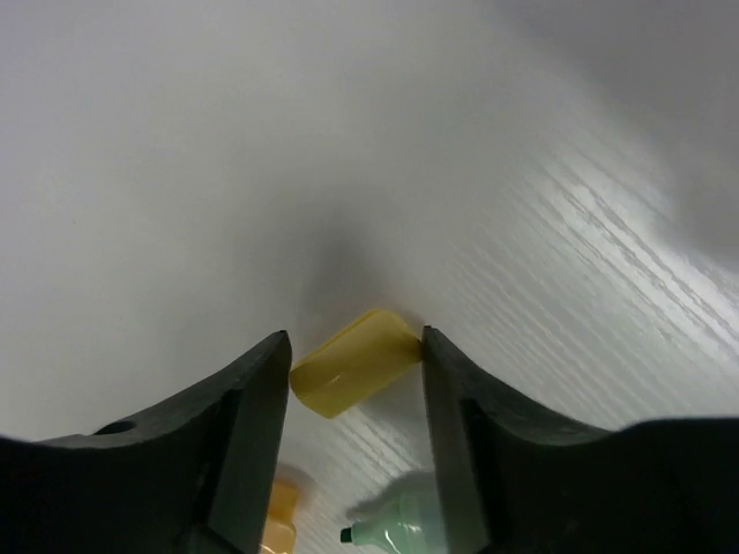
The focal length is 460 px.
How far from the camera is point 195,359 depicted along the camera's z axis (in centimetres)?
16.8

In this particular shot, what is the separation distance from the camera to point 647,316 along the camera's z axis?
0.468 ft

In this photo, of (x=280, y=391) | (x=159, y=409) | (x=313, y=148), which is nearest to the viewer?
(x=159, y=409)

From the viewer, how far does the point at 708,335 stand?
0.141 metres

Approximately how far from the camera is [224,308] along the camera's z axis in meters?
0.164

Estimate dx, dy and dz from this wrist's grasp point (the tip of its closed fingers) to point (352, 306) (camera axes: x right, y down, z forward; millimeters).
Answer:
(-1, -10, 7)

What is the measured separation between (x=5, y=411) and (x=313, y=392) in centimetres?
13.8

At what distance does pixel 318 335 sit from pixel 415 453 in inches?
2.09

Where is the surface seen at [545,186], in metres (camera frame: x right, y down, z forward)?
(0.055, -0.030, 0.143)

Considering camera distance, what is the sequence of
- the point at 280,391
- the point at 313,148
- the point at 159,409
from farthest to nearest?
the point at 313,148
the point at 280,391
the point at 159,409

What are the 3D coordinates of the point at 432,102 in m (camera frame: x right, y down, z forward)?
(0.019, -0.057, 0.145)

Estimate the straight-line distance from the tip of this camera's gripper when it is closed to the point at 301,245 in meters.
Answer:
0.037

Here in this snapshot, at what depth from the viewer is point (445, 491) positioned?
0.105 metres

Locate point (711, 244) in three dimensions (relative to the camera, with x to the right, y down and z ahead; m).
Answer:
(0.104, -0.011, 0.138)

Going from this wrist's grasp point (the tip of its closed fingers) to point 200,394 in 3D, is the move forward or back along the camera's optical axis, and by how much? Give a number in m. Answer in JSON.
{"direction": "back", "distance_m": 0.058}

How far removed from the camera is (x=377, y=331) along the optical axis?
0.142m

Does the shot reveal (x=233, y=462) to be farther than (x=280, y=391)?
No

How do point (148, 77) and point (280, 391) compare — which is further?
point (148, 77)

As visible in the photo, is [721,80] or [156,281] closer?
[721,80]

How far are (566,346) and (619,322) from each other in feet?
0.059

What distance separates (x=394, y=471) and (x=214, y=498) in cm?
9.6

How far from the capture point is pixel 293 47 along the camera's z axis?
0.150 metres

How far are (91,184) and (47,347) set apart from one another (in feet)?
0.220

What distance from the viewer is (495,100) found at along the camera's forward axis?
0.468 feet

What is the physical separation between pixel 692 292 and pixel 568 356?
4.2 cm

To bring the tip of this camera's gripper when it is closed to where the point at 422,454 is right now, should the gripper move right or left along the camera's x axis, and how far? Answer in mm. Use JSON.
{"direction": "right", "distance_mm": 23}

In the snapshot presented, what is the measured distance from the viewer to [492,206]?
146 millimetres
